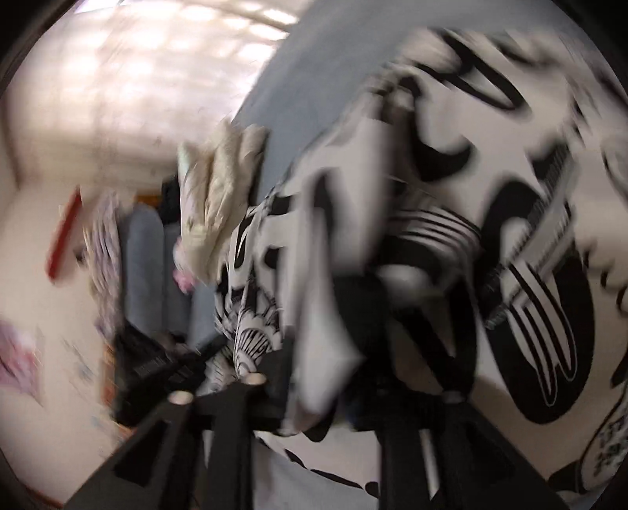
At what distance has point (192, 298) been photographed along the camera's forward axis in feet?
3.292

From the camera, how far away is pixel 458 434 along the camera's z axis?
4.6 cm

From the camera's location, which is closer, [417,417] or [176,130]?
[417,417]

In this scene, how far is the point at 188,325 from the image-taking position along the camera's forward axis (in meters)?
0.960

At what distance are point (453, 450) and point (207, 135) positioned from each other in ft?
5.100

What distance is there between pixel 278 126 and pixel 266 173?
108 millimetres

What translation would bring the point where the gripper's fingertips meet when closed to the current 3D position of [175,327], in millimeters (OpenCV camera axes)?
(-627, 223, 797)

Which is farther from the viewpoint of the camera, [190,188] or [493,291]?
[190,188]

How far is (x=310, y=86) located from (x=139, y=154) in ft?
4.747

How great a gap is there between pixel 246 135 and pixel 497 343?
52.2 centimetres

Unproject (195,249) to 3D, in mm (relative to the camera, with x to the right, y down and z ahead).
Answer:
(-234, -40, 428)

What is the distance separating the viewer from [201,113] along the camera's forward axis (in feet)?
3.337

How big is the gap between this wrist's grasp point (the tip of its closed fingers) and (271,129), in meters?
0.450

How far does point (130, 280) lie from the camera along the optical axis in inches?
31.21

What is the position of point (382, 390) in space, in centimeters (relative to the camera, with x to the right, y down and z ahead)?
(2.1, 3.9, 6.8)

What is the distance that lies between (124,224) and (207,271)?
0.729m

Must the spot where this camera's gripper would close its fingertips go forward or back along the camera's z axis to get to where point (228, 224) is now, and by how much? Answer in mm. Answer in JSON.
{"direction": "forward", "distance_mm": 268}

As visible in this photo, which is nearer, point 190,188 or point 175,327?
point 190,188

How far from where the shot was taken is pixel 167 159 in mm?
1227

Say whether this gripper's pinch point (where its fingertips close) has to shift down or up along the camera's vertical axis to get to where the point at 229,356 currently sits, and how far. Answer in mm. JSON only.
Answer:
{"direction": "down", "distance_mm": 54}

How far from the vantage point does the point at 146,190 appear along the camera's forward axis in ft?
4.594

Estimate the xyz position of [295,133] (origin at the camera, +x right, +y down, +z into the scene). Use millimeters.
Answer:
(-31, -207, 326)

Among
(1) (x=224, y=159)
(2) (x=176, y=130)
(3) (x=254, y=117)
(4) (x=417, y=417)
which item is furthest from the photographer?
(2) (x=176, y=130)

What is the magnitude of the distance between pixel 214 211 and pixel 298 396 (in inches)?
15.32

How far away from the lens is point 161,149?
3.750 feet

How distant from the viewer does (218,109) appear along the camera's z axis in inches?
40.15

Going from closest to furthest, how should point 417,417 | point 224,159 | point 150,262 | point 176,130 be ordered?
point 417,417
point 224,159
point 150,262
point 176,130
